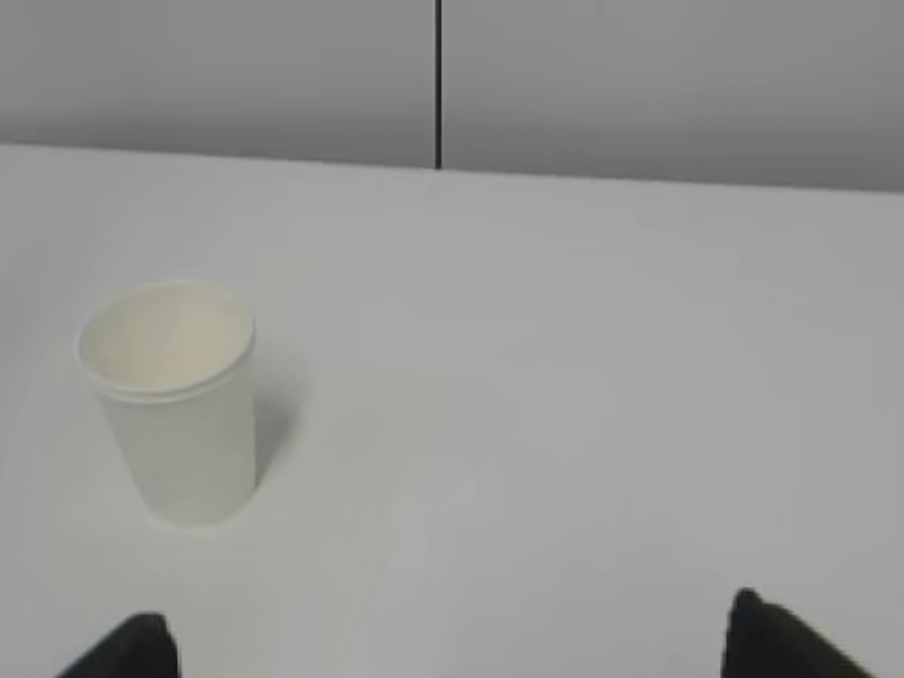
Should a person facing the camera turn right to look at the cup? Yes.
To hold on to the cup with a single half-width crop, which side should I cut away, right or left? Right.
